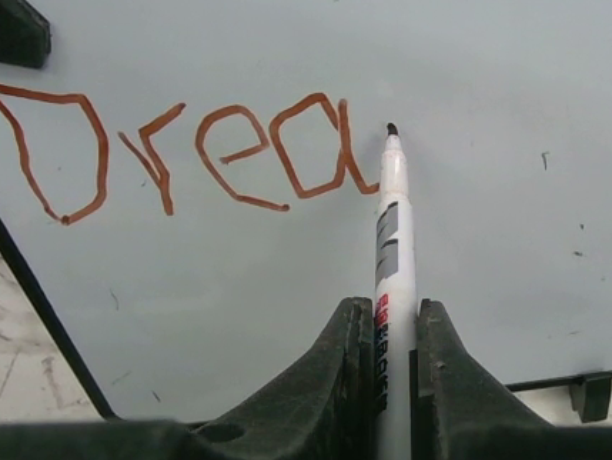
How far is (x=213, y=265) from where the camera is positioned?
0.241 meters

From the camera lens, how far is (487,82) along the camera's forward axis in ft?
0.637

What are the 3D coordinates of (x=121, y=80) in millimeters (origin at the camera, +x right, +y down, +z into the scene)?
(-55, -46, 203)

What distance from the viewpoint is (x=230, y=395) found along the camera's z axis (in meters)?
0.282

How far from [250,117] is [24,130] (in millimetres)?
72

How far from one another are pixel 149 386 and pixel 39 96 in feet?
0.431

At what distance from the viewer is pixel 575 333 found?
0.257 m

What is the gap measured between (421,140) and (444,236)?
4.1 cm

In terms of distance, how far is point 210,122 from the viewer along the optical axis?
0.209 m

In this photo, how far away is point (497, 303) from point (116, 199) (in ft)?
0.492

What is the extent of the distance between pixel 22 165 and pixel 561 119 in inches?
7.15

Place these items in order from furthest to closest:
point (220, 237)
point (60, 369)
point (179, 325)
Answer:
point (60, 369) → point (179, 325) → point (220, 237)

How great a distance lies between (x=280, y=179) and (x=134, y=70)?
0.184ft

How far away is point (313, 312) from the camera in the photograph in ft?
0.827

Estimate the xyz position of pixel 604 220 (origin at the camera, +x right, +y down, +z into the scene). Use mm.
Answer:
(115, -4, 222)

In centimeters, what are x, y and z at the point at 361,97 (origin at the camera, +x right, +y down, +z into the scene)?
(1.8, -4.3, 20.0)

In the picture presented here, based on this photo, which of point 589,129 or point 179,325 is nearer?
point 589,129

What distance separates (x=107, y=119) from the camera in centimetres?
21.1

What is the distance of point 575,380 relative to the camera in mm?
277

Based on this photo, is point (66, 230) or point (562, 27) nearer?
point (562, 27)

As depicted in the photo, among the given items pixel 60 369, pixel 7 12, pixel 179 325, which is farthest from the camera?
pixel 60 369

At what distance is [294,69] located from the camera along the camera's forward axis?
7.73 inches
